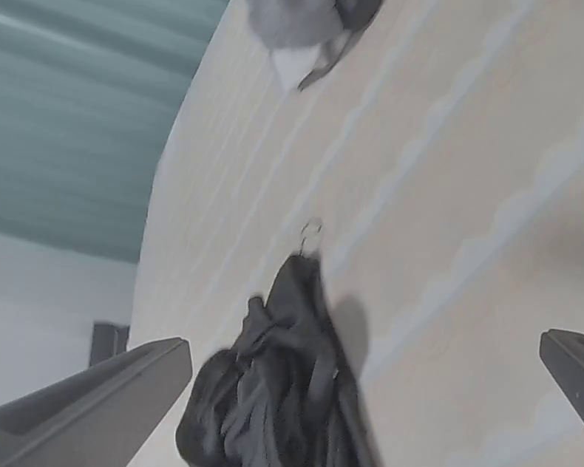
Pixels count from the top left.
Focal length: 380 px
- camera depth of pixel (x=60, y=273) (mm): 2507
- depth order pixel (x=50, y=367) vs pixel (x=126, y=94) - farther: pixel (x=50, y=367)
- farther object (pixel (x=469, y=168) | pixel (x=260, y=33)): pixel (x=260, y=33)
- deeper object, pixel (x=165, y=202) vs pixel (x=462, y=304): pixel (x=165, y=202)
